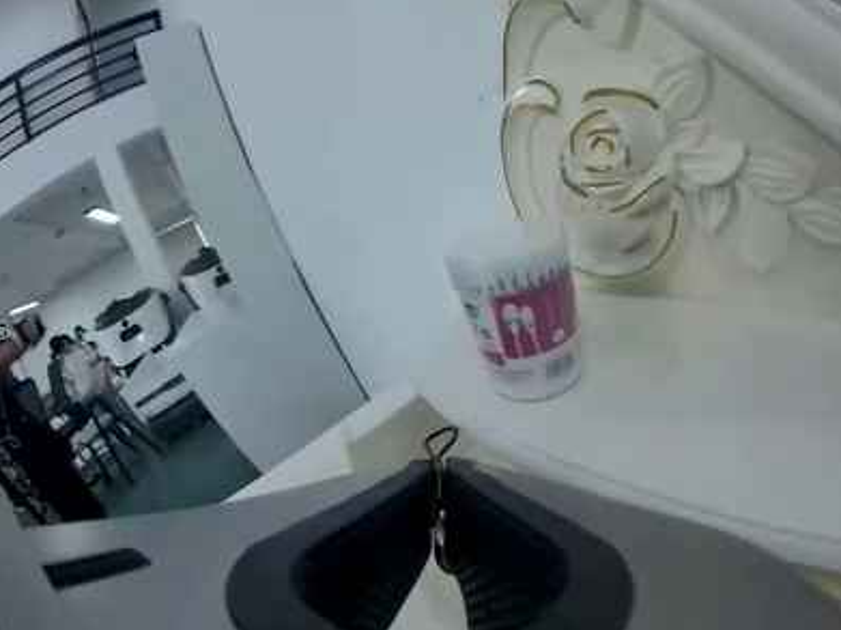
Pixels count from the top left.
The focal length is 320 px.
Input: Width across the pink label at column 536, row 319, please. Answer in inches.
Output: 1.4
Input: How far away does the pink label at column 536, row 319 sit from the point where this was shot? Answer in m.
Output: 0.133
